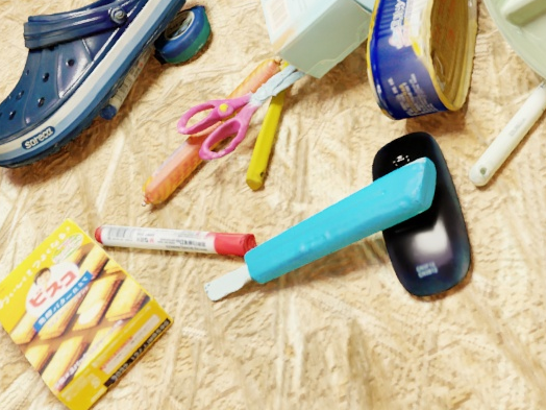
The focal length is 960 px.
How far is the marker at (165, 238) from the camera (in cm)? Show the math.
Opposite edges: (93, 235), (255, 245)
Actual size parallel to the image plane ≈ 11.7 cm
Size in pixels = sqrt((255 - 93)^2 + (245 - 235)^2) = 162 px
Depth = focal length * actual size / size in pixels = 960 * 11.7 / 162 = 69.3 cm
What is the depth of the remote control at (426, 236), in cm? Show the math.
Opposite edges: (396, 138), (440, 295)
Actual size parallel to the image plane ≈ 10.3 cm
Size in pixels = sqrt((440 - 396)^2 + (295 - 138)^2) = 163 px
Depth = focal length * actual size / size in pixels = 960 * 10.3 / 163 = 60.7 cm
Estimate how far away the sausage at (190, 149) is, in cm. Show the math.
Opposite edges: (281, 61), (145, 202)
Actual size parallel to the image plane ≈ 15.5 cm
Size in pixels = sqrt((281 - 145)^2 + (202 - 61)^2) = 196 px
Depth = focal length * actual size / size in pixels = 960 * 15.5 / 196 = 75.9 cm
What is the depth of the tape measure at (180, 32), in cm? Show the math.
Opposite edges: (205, 9), (160, 62)
Actual size parallel to the image plane ≈ 6.4 cm
Size in pixels = sqrt((205 - 160)^2 + (62 - 9)^2) = 70 px
Depth = focal length * actual size / size in pixels = 960 * 6.4 / 70 = 87.8 cm
